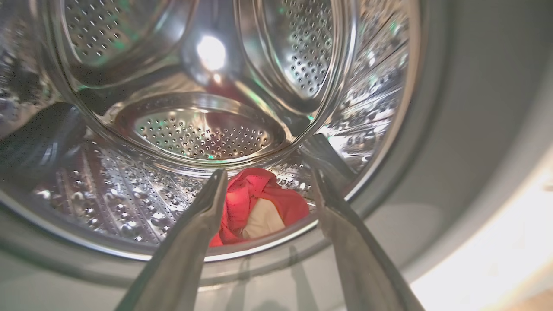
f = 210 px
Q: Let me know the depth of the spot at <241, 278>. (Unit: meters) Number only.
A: 0.203
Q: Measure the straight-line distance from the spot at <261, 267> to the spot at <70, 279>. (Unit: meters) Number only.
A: 0.155
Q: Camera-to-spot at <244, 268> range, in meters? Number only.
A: 0.210
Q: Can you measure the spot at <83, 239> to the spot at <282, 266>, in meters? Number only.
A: 0.182
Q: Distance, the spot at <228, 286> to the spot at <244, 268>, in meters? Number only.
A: 0.021
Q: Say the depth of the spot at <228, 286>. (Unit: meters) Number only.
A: 0.197
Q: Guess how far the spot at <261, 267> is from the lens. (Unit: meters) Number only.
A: 0.209
